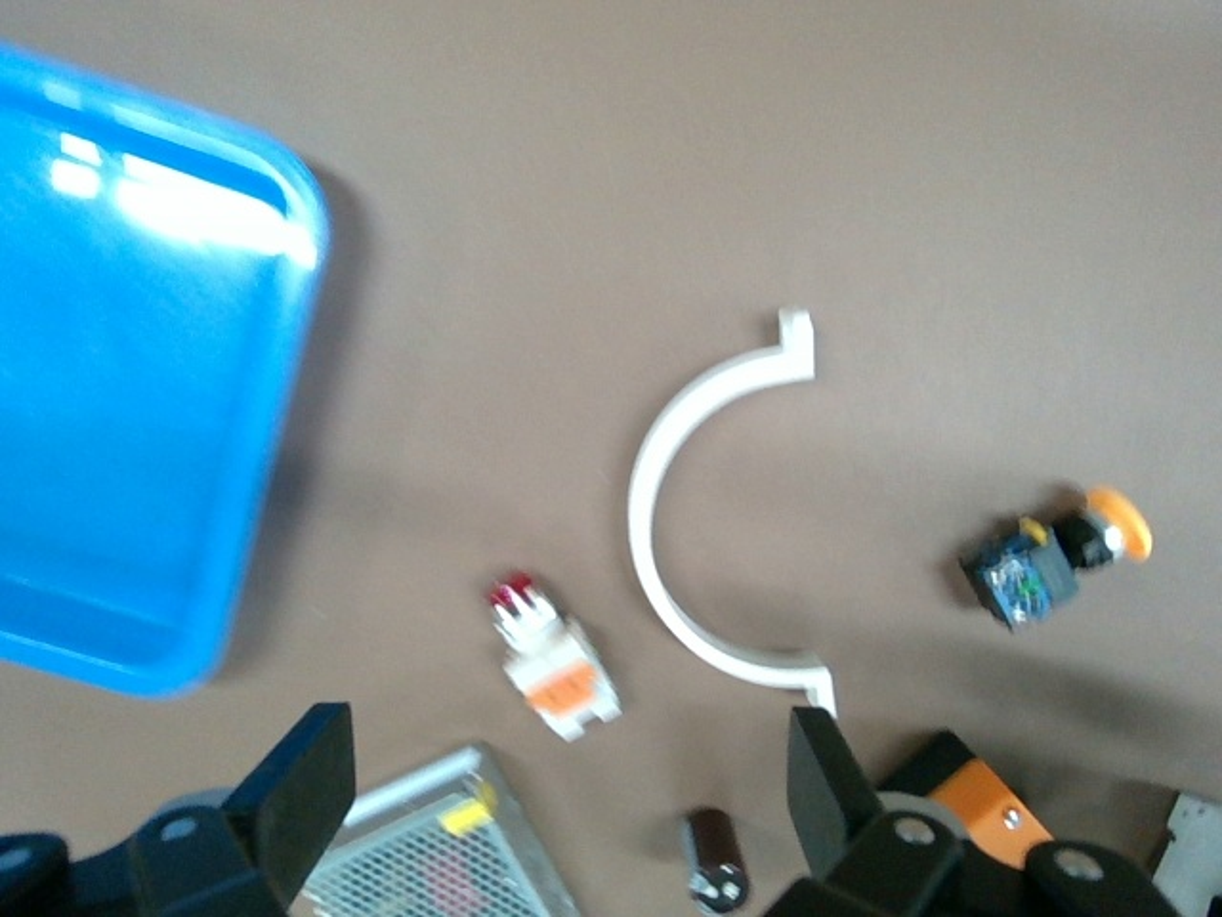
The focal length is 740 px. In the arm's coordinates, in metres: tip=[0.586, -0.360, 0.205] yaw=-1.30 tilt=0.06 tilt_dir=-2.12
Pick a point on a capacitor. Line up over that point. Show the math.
Capacitor: at (718, 883)
Going straight down, the gripper lands at: (580, 538)
Offset right in the picture ≈ 0.062 m
Offset up in the picture ≈ -0.161 m
Picture right, in the arm's axes = (cos(yaw), sin(yaw)) = (cos(-1.30), sin(-1.30)) = (0.267, -0.964)
Picture up, in the arm's axes = (-sin(yaw), cos(yaw)) = (0.964, 0.267)
Move = offset right × picture right + offset up × picture up = 0.062 × (0.267, -0.964) + (-0.161) × (0.964, 0.267) = (-0.139, -0.103) m
Target = tip + move = (0.586, -0.360) + (-0.139, -0.103) = (0.447, -0.463) m
Length of the move = √((-0.139)² + (-0.103)²) = 0.173 m
Lined up already (within 0.02 m)? 0.173 ≥ 0.02, so no
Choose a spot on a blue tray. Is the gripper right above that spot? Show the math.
Blue tray: at (163, 230)
Going straight down, the gripper lands at: (580, 538)
Offset right in the picture ≈ -0.188 m
Offset up in the picture ≈ 0.152 m
Picture right, in the arm's axes = (cos(yaw), sin(yaw)) = (cos(-1.30), sin(-1.30)) = (0.267, -0.964)
Picture up, in the arm's axes = (-sin(yaw), cos(yaw)) = (0.964, 0.267)
Move = offset right × picture right + offset up × picture up = -0.188 × (0.267, -0.964) + 0.152 × (0.964, 0.267) = (0.096, 0.222) m
Target = tip + move = (0.586, -0.360) + (0.096, 0.222) = (0.682, -0.138) m
Length of the move = √(0.096² + 0.222²) = 0.242 m
Lined up (within 0.02 m)? 0.242 ≥ 0.02, so no
